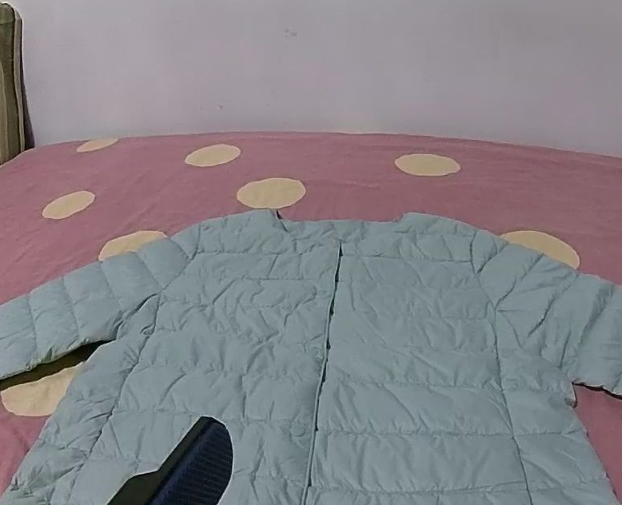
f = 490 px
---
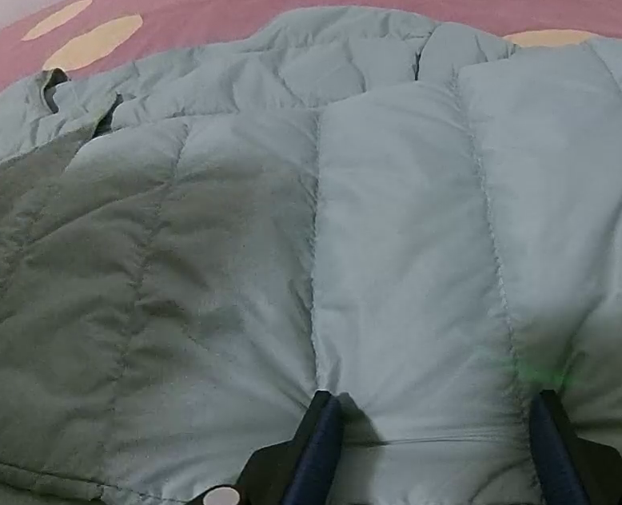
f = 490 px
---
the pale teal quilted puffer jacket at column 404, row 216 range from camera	12.8 cm.
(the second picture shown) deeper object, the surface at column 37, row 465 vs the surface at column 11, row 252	The surface at column 11, row 252.
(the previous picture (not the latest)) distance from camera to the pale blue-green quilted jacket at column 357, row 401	35.4 cm.
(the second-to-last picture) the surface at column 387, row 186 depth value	70.9 cm.
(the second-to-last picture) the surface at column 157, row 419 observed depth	34.8 cm.
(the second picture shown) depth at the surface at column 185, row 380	10.9 cm.
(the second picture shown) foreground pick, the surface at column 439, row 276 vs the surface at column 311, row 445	The surface at column 311, row 445.
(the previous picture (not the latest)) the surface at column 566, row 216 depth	60.7 cm.
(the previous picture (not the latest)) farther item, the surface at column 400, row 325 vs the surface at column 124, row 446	The surface at column 400, row 325.
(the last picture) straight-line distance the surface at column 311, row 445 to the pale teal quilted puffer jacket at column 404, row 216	6.6 cm.
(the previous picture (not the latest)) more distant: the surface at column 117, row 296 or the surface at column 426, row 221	The surface at column 426, row 221.
